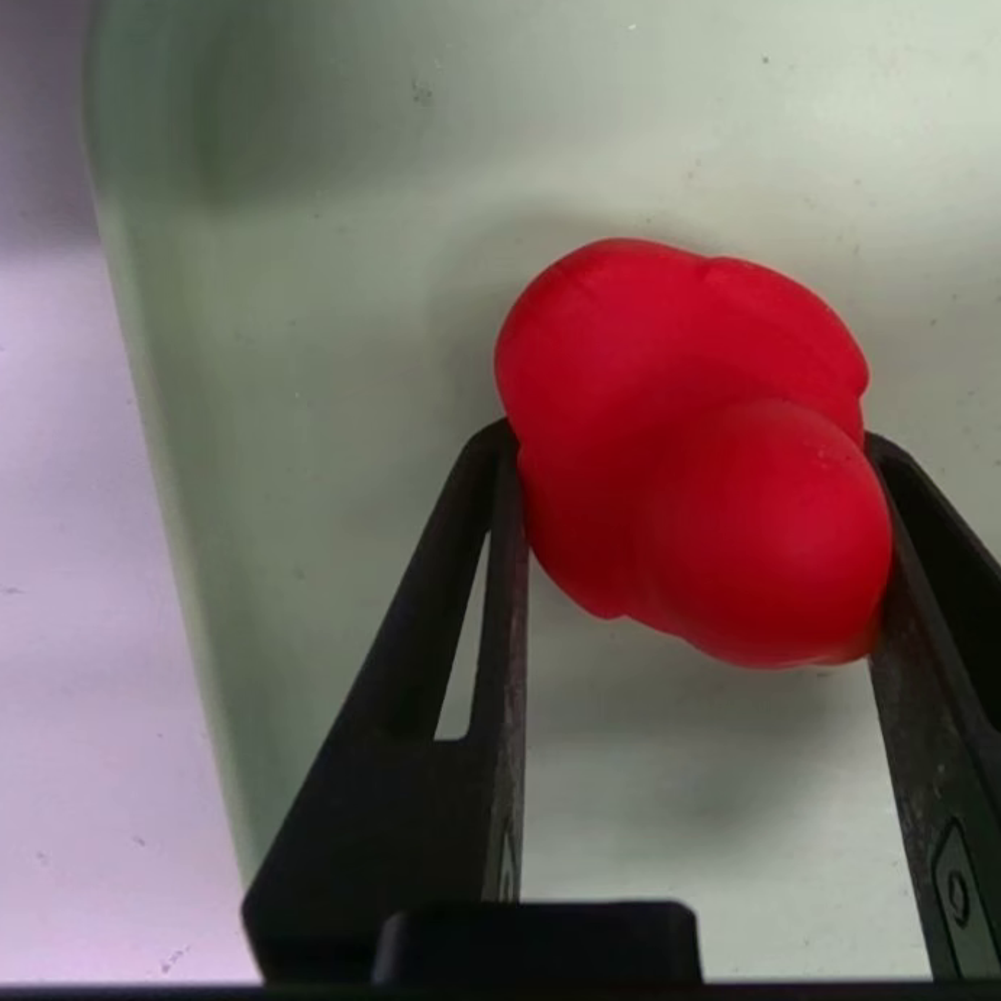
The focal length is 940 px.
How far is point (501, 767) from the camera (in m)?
0.085
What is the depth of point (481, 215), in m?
0.120
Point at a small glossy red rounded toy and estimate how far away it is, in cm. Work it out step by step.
Pixel: (675, 361)
Opposite edges: (663, 245), (722, 658)
Span in pixels = √((722 - 663)² + (658 - 245)²) = 417 px
Actual span ≈ 5.4 cm
Distance from the camera = focal length · actual span / span in pixels = 940 · 5.4 / 417 = 12.2 cm
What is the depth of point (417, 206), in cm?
12.0
